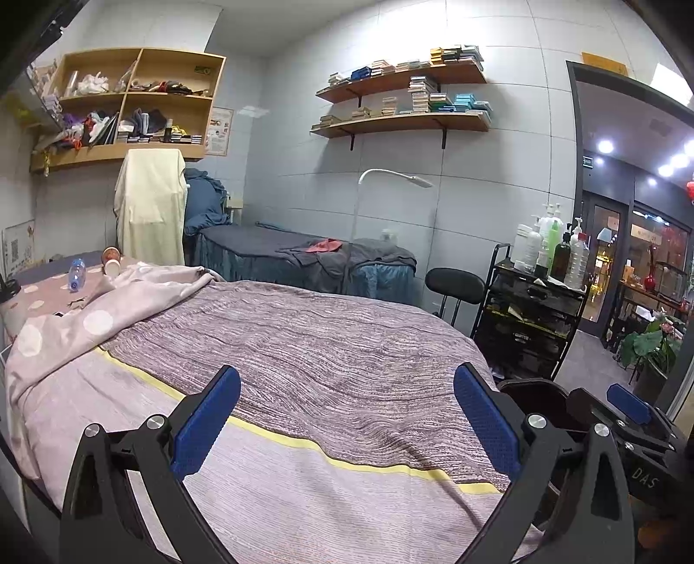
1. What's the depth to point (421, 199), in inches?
That's 55.5 inches.
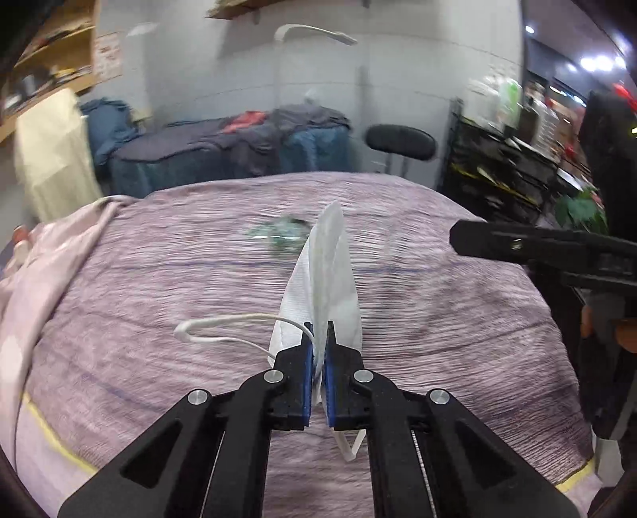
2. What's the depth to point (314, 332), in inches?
That's 4.5 inches.
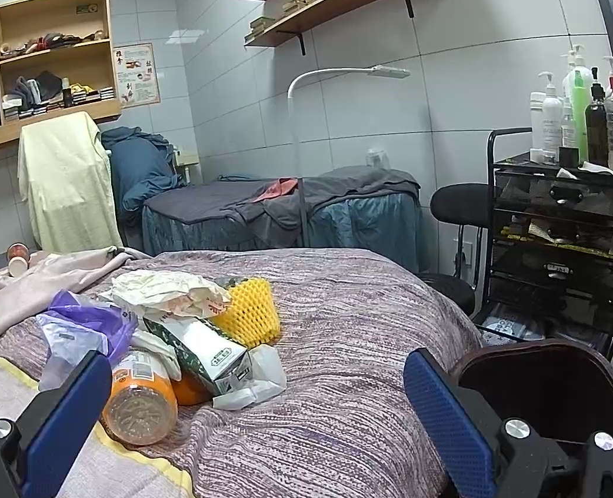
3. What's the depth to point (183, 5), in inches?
That's 102.2 inches.
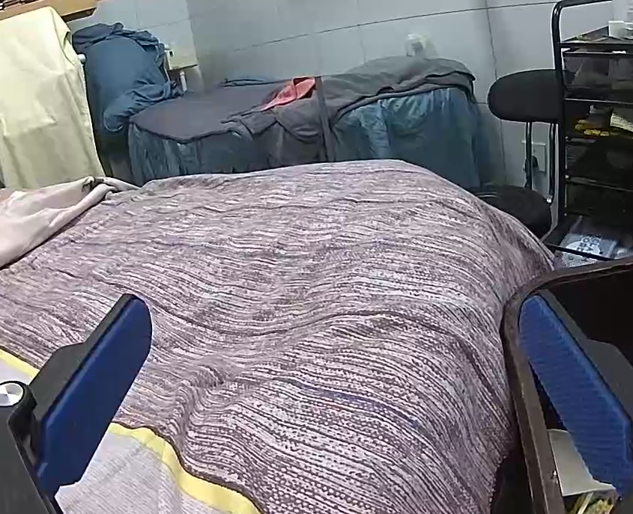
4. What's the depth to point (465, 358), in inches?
That's 11.0 inches.
